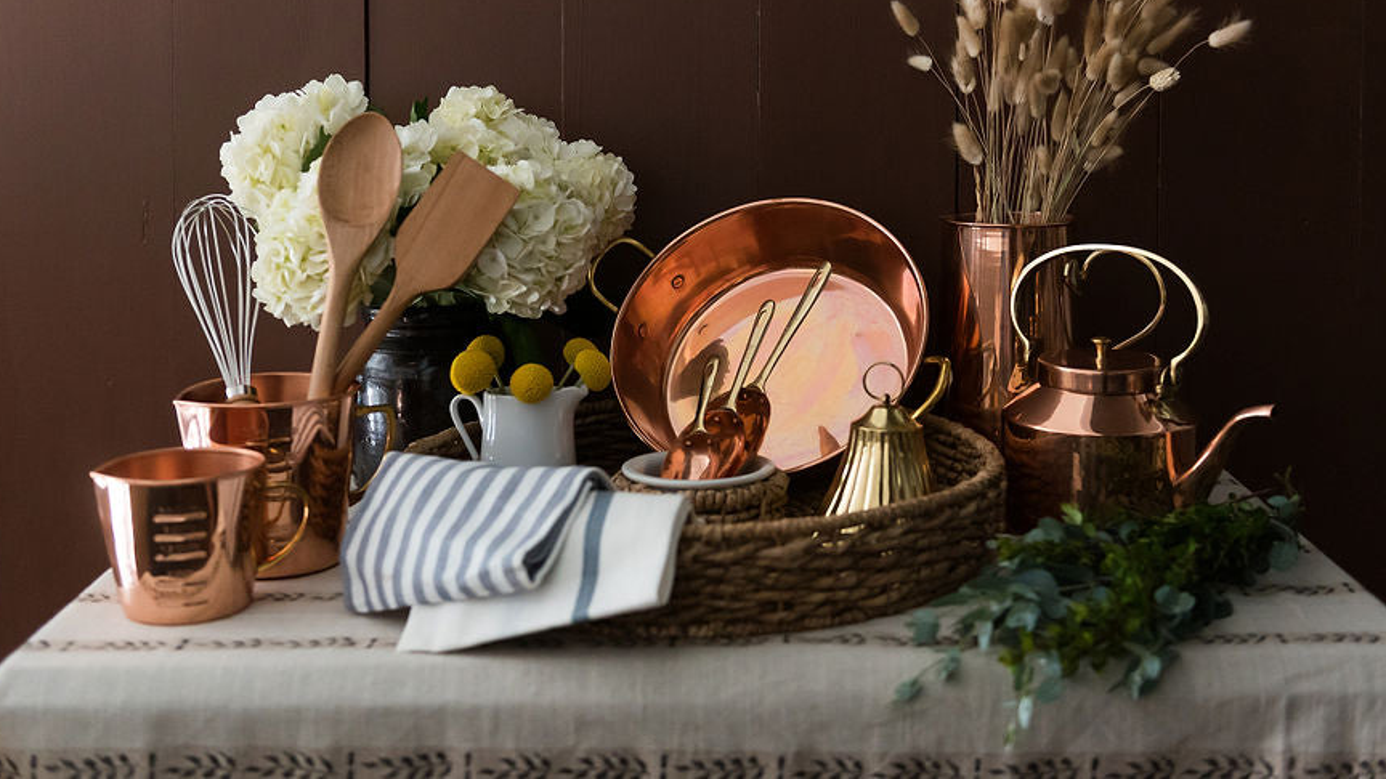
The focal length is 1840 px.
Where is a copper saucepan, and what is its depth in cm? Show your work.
Position in the image: (729, 300)
Opposite edges: (611, 359), (923, 284)
Size in the image = √((923 − 611)² + (359 − 284)²) = 321 px
Actual size ≈ 28.1 cm
Depth = focal length × actual size / size in the image = 1840 × 28.1 / 321 = 161.1 cm
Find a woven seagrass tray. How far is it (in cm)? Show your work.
Position in the image: (802, 544)
Opposite edges: (409, 449), (1000, 528)
Size in the image = √((1000 − 409)² + (528 − 449)²) = 596 px
Actual size ≈ 41.3 cm
Depth = focal length × actual size / size in the image = 1840 × 41.3 / 596 = 127.5 cm
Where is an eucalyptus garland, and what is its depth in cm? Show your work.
Position in the image: (1102, 595)
Opposite edges: (895, 691), (1300, 513)
Size in the image = √((1300 − 895)² + (691 − 513)²) = 442 px
Actual size ≈ 29.9 cm
Depth = focal length × actual size / size in the image = 1840 × 29.9 / 442 = 124.5 cm
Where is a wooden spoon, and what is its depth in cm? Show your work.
Position in the image: (352, 221)
Opposite edges: (318, 395), (371, 113)
Size in the image = √((371 − 318)² + (395 − 113)²) = 287 px
Actual size ≈ 22.0 cm
Depth = focal length × actual size / size in the image = 1840 × 22.0 / 287 = 141.0 cm
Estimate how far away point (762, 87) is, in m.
1.73
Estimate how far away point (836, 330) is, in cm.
159.4
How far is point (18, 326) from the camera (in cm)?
173.4
